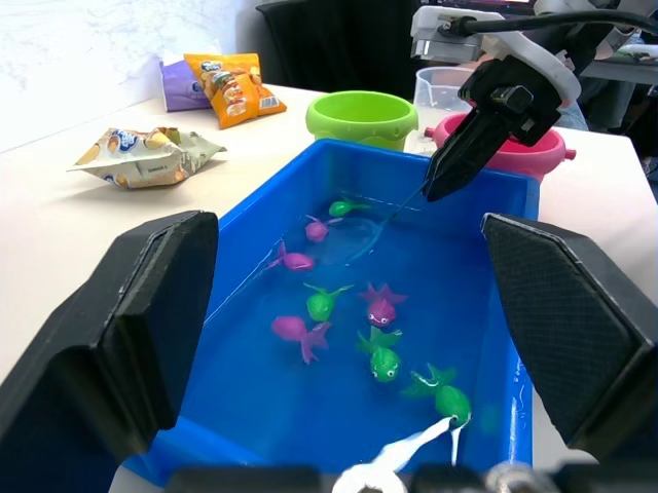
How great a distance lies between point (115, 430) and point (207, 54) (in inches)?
27.44

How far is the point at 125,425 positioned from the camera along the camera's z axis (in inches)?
2.49

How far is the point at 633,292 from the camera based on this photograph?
0.061m

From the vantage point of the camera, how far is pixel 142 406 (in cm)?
6.5

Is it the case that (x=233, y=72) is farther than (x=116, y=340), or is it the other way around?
(x=233, y=72)

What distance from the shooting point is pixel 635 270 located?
1.141 ft

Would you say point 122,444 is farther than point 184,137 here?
No

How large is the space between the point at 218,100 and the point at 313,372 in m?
0.515

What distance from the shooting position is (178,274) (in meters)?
0.069

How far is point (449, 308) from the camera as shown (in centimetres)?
28.5

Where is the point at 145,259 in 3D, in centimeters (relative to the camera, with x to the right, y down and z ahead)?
(-3.0, 0.3, 6.6)

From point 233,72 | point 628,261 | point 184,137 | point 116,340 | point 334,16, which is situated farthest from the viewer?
point 334,16

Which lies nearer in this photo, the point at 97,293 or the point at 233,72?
the point at 97,293

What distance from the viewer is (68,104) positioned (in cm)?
61.4

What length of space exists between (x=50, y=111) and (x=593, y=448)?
735 millimetres

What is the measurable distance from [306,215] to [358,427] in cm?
21.1

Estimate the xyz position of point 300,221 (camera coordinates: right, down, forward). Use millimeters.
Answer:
(-24, -20, 373)

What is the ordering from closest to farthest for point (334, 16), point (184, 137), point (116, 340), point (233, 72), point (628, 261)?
point (116, 340) → point (628, 261) → point (184, 137) → point (233, 72) → point (334, 16)

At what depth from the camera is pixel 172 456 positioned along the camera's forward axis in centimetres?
16.0

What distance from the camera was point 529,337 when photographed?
7.9 cm

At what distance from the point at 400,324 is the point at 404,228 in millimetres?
120

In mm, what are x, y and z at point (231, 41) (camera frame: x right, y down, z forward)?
(-206, -441, 879)

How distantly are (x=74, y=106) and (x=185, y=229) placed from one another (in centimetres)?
69.2
